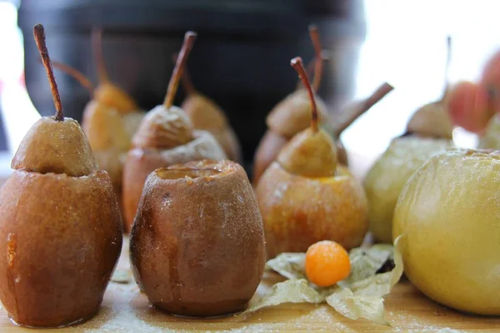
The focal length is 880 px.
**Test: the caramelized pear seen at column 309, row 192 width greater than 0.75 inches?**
Yes.

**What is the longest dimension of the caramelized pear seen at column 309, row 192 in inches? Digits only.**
3.3

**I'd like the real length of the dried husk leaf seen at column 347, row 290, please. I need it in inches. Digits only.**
2.6

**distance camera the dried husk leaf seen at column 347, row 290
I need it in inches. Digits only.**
14.0

